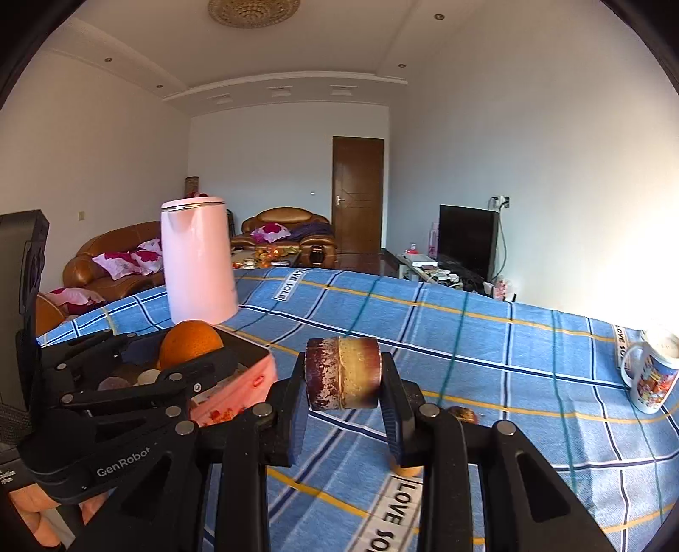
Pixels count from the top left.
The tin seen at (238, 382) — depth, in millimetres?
Roughly 213 millimetres.
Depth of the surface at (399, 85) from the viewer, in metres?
Estimated at 2.822 metres.
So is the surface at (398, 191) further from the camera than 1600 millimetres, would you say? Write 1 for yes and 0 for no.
1
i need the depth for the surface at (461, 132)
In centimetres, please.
I'd say 178.0 centimetres.
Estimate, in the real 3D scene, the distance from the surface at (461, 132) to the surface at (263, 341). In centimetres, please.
Somewhere around 233.1 centimetres.
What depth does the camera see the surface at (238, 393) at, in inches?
The surface at (238, 393) sits about 8.4 inches away.
